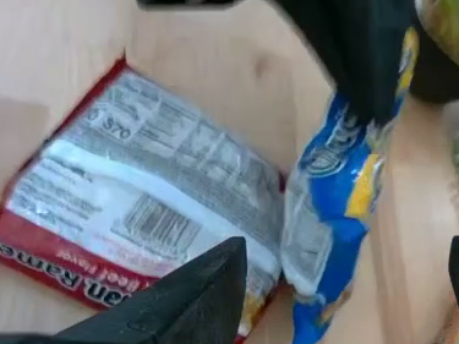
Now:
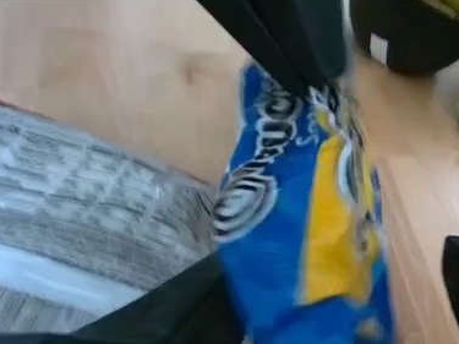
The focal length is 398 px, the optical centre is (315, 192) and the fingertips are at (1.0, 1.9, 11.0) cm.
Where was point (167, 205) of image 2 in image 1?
[245, 170]
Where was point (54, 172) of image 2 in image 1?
[178, 133]
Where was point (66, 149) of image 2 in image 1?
[186, 119]
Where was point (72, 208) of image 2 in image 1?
[190, 160]
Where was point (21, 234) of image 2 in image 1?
[163, 170]
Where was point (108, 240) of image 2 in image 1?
[211, 186]
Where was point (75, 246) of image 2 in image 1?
[193, 185]
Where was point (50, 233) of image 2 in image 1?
[179, 173]
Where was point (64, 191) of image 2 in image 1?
[183, 148]
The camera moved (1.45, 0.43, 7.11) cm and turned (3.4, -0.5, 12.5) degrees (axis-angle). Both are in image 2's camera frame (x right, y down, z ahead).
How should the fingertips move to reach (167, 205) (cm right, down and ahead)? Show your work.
Same point in image 1: (245, 170)
Lens distortion: small
Corrected for the turn = (245, 170) rotated by (-3.4, 0.5, -12.5) degrees = (248, 209)
Shift in x = 248 − 167 = 81 px
Pixels from centre = 248 − 315 = -67 px
Depth = (focal length × move right − pixels from centre × move ahead) / shift = (398 × 1.45 − (-67) × 7.11) / 81 = (577.1 − (-476.37)) / 81 = 1053.47 / 81 = 13.0 cm
Right of the camera = (x − centre x) × depth / focal length = (167 − 315) × 13.0 / 398 = -4.8 cm
Down from the camera = (y − centre y) × depth / focal length = (205 − 192) × 13.0 / 398 = 0.4 cm
From the fingertips = (right, down, depth) − fingertips = (-4.8, 0.4, 13.0) − (1.0, 1.9, 11.0) = (-5.8, -1.5, 2.0) cm
Would closing now pinch that exact spot? no
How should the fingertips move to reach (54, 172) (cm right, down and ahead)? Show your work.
Same point in image 1: (178, 133)
Lens distortion: small
Corrected for the turn = (178, 133) rotated by (-3.4, 0.5, -12.5) degrees = (176, 187)
Shift in x = 176 − 54 = 122 px
Pixels from centre = 176 − 315 = -139 px
Depth = (focal length × move right − pixels from centre × move ahead) / shift = (398 × 1.45 − (-139) × 7.11) / 122 = (577.1 − (-988.29)) / 122 = 1565.39 / 122 = 12.8 cm
Right of the camera = (x − centre x) × depth / focal length = (54 − 315) × 12.8 / 398 = -8.4 cm
Down from the camera = (y − centre y) × depth / focal length = (172 − 192) × 12.8 / 398 = -0.6 cm
From the fingertips = (right, down, depth) − fingertips = (-8.4, -0.6, 12.8) − (1.0, 1.9, 11.0) = (-9.4, -2.5, 1.8) cm
Would closing now pinch that exact spot? no
